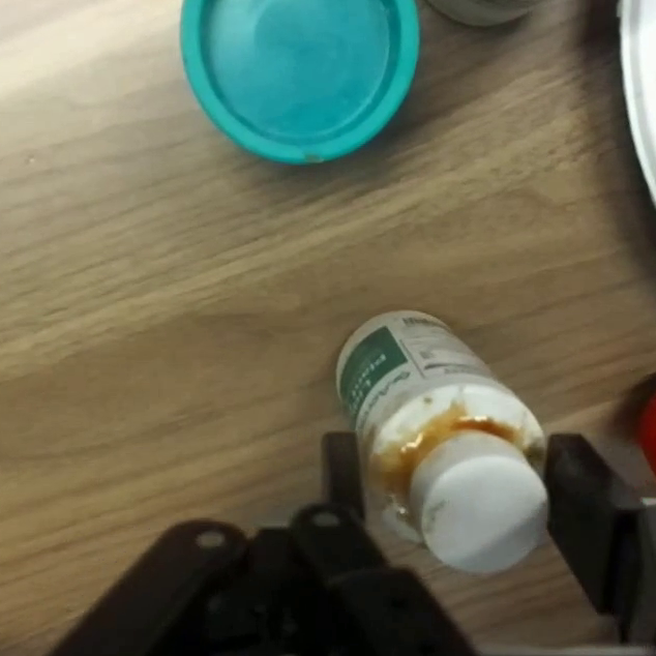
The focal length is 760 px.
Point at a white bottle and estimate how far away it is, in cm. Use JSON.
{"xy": [451, 436], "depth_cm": 16.1}
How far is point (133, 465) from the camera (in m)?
0.24
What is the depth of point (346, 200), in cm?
22.4
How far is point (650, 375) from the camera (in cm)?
24.8
